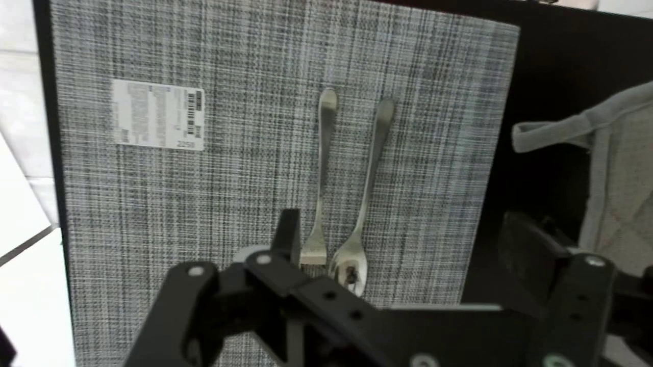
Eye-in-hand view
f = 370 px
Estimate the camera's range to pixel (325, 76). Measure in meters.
0.277 m
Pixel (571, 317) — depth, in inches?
3.3 in
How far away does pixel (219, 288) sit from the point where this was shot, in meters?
0.107 m
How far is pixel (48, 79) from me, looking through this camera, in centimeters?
25.2 cm
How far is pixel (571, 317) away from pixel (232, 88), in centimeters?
24.5 cm
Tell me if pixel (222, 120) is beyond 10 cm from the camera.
yes
